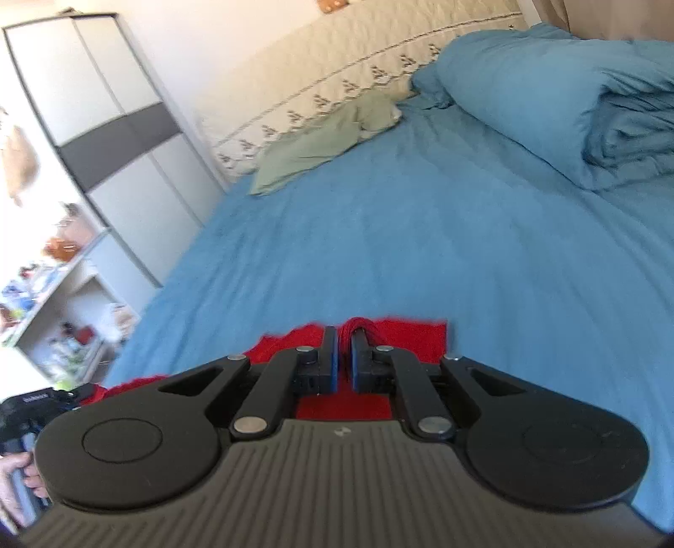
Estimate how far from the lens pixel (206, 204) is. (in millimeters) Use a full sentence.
The estimated depth of pixel (206, 204) from the camera is 1596 mm.
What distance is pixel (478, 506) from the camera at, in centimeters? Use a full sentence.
The camera is separated from pixel (478, 506) by 4 cm.
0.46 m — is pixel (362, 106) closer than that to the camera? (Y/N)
N
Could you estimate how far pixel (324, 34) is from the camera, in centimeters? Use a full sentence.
The range from the camera to pixel (324, 34) is 118 cm.
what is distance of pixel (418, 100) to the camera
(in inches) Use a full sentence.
The estimated depth of pixel (418, 100) from the camera is 48 in.
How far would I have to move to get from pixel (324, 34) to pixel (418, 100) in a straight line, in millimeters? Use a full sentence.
The estimated distance from pixel (418, 100) to pixel (324, 34) is 562 mm.
